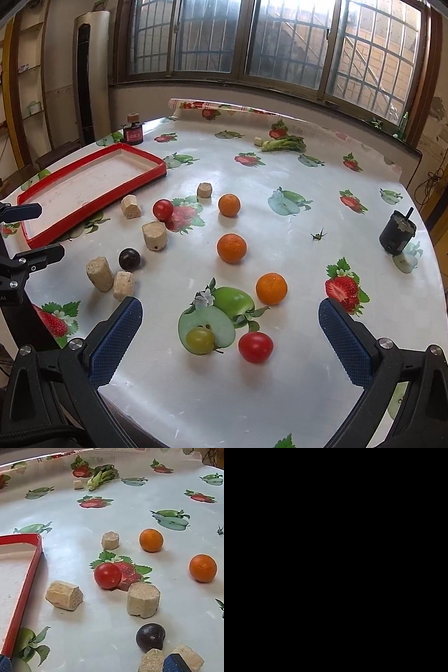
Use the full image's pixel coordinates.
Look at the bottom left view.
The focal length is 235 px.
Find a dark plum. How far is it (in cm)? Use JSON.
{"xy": [150, 637], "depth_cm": 19.9}
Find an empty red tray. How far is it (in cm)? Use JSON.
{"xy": [18, 603], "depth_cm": 23.2}
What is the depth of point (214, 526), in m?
0.379
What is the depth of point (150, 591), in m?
0.230
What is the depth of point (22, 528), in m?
0.430
